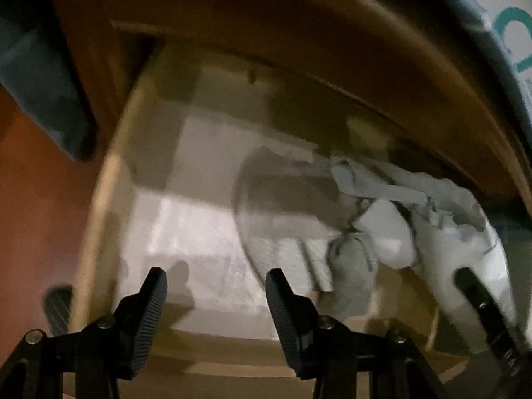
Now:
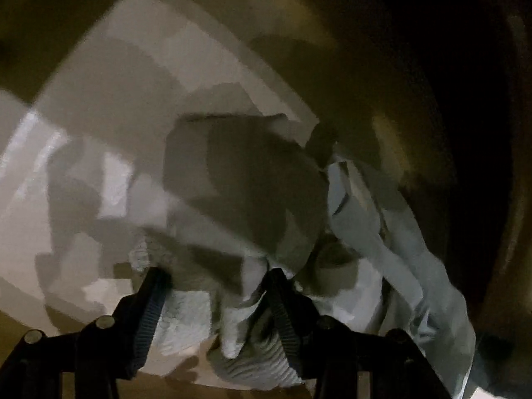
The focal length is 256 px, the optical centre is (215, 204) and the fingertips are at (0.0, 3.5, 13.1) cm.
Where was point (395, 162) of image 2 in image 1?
[377, 138]
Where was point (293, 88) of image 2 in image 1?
[290, 134]
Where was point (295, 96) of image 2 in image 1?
[293, 137]
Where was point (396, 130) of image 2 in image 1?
[367, 122]
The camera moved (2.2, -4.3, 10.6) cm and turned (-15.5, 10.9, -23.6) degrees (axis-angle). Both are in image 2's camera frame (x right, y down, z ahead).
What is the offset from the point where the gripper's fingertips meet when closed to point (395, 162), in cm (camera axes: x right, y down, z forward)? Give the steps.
Same point in image 1: (377, 138)
Lens distortion: large, but it mostly cancels out here
With the camera's turn undone = (377, 138) rotated by (15.5, -10.9, 23.6) degrees = (350, 132)
Parallax in x = 350 - 395 = -45 px
Pixels from centre = 350 - 215 = 135 px
Depth = (focal length * move right - pixels from centre * move ahead) / parallax = (256 * 2.2 - 135 * 10.6) / (-45) = (563.2 - 1431) / (-45) = -867.8 / (-45) = 19.3 cm
Right of the camera: about 16.8 cm
Down from the camera: about -3.9 cm
From the fingertips = (right, down, depth) - fingertips = (16.8, -3.9, 19.3) - (0.0, 3.5, 13.1) = (16.8, -7.4, 6.2) cm
Would the fingertips close on that exact spot? no
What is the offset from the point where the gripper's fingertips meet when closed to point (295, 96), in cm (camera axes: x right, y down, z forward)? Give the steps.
Same point in image 1: (293, 137)
Lens distortion: too large to triangulate
Depth: about 14.7 cm
Right of the camera: about 5.1 cm
Down from the camera: about -6.9 cm
From the fingertips = (right, down, depth) - fingertips = (5.1, -6.9, 14.7) - (0.0, 3.5, 13.1) = (5.1, -10.4, 1.6) cm
Would the fingertips close on that exact spot? no
